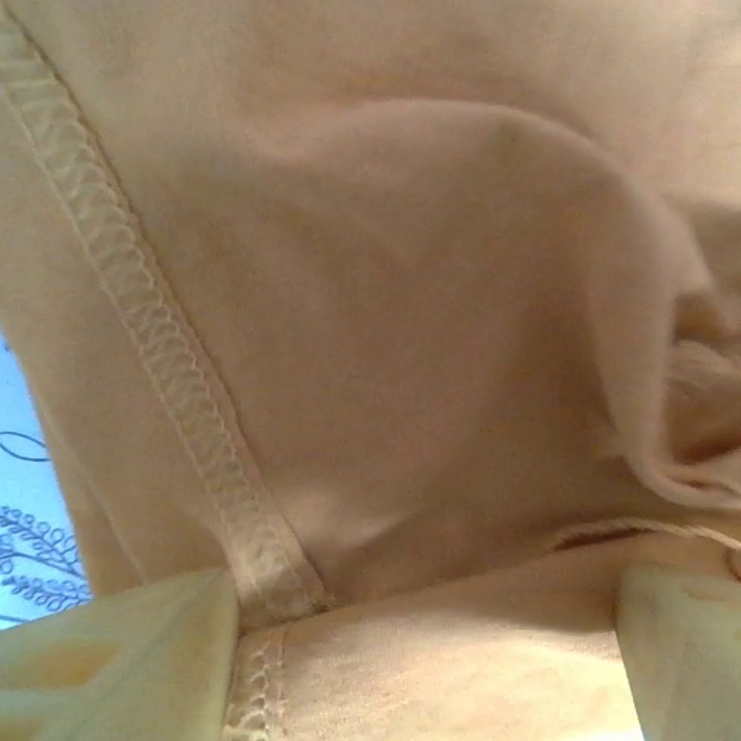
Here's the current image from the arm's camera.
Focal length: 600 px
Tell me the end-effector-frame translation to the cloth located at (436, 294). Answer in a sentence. Move 0.001 m right, 0.043 m up and 0.015 m forward.
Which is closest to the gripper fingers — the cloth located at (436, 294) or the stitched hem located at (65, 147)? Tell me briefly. the cloth
